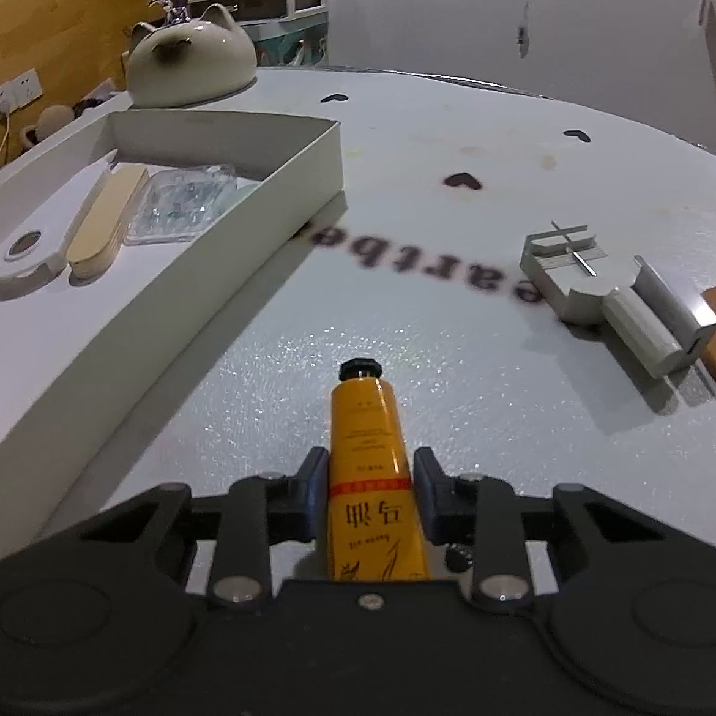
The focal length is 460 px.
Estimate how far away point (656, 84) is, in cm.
82.6
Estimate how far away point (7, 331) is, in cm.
22.6
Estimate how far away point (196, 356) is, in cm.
21.3
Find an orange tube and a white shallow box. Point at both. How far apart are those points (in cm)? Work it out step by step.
Orange tube: pixel (372, 521), depth ≈ 10.9 cm
White shallow box: pixel (13, 394), depth ≈ 19.3 cm
Difference in the image plane ≈ 20.1 cm
Depth difference = 19.3 - 10.9 = 8.4 cm
Straight-line distance = √(difference in the image plane² + depth difference²) = √(20.1² + 8.4²) = 21.8 cm
